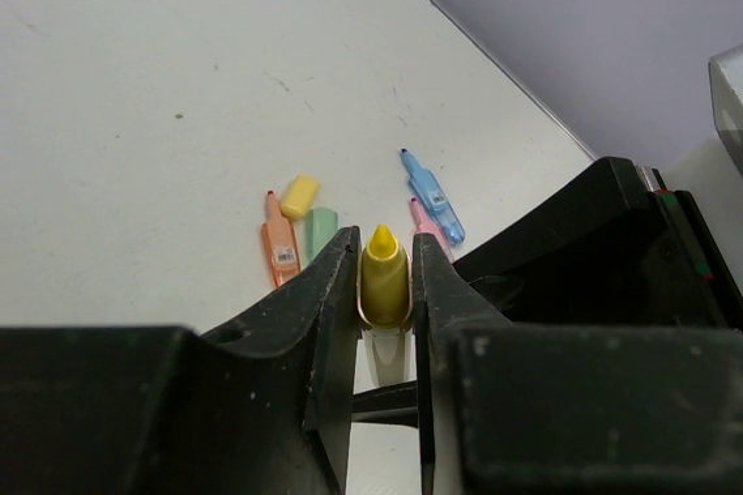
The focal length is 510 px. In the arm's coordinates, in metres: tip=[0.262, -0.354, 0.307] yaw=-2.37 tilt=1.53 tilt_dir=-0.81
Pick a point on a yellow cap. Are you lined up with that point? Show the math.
Yellow cap: pixel (384, 243)
Spot straight below the gripper: (256, 433)
Gap right in the image ≈ -0.009 m (measured in the arm's xy plane; from this camera angle, the point appears right of the landing spot)
Gap up in the image ≈ -0.014 m (measured in the arm's xy plane; from this camera angle, the point appears above the landing spot)
Image right, in the arm's axes = (cos(yaw), sin(yaw)) = (cos(-2.37), sin(-2.37)) = (-0.717, -0.697)
Image up, in the arm's axes = (-sin(yaw), cos(yaw)) = (0.697, -0.717)
Move = gap right · image right + gap up · image up = -0.009 · (-0.717, -0.697) + (-0.014) · (0.697, -0.717) = (-0.003, 0.016) m
New position = tip + move = (0.262, -0.354) + (-0.003, 0.016) = (0.259, -0.338) m
Length of the move = √((-0.003)² + 0.016²) = 0.016 m
Lined up (within 0.02 m)? 0.016 < 0.02, so yes
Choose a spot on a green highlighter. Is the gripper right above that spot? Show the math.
Green highlighter: pixel (320, 221)
Spot straight below the gripper: (256, 433)
Gap right in the image ≈ 0.022 m
Gap up in the image ≈ 0.174 m
Image right, in the arm's axes = (cos(yaw), sin(yaw)) = (cos(-2.37), sin(-2.37)) = (-0.717, -0.697)
Image up, in the arm's axes = (-sin(yaw), cos(yaw)) = (0.697, -0.717)
Move = gap right · image right + gap up · image up = 0.022 · (-0.717, -0.697) + 0.174 · (0.697, -0.717) = (0.106, -0.140) m
New position = tip + move = (0.262, -0.354) + (0.106, -0.140) = (0.368, -0.494) m
Length of the move = √(0.106² + (-0.140)²) = 0.176 m
Lined up (within 0.02 m)? 0.176 ≥ 0.02, so no
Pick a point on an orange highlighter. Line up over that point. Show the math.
Orange highlighter: pixel (277, 233)
Spot straight below the gripper: (256, 433)
Gap right in the image ≈ -0.012 m (measured in the arm's xy plane; from this camera angle, the point appears right of the landing spot)
Gap up in the image ≈ 0.154 m
Image right, in the arm's axes = (cos(yaw), sin(yaw)) = (cos(-2.37), sin(-2.37)) = (-0.717, -0.697)
Image up, in the arm's axes = (-sin(yaw), cos(yaw)) = (0.697, -0.717)
Move = gap right · image right + gap up · image up = -0.012 · (-0.717, -0.697) + 0.154 · (0.697, -0.717) = (0.116, -0.102) m
New position = tip + move = (0.262, -0.354) + (0.116, -0.102) = (0.378, -0.456) m
Length of the move = √(0.116² + (-0.102)²) = 0.154 m
Already lined up (within 0.02 m)? 0.154 ≥ 0.02, so no
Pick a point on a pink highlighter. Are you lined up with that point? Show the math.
Pink highlighter: pixel (419, 214)
Spot straight below the gripper: (256, 433)
Gap right in the image ≈ 0.119 m
Gap up in the image ≈ 0.204 m
Image right, in the arm's axes = (cos(yaw), sin(yaw)) = (cos(-2.37), sin(-2.37)) = (-0.717, -0.697)
Image up, in the arm's axes = (-sin(yaw), cos(yaw)) = (0.697, -0.717)
Move = gap right · image right + gap up · image up = 0.119 · (-0.717, -0.697) + 0.204 · (0.697, -0.717) = (0.057, -0.229) m
New position = tip + move = (0.262, -0.354) + (0.057, -0.229) = (0.319, -0.583) m
Length of the move = √(0.057² + (-0.229)²) = 0.236 m
Lined up (within 0.02 m)? 0.236 ≥ 0.02, so no
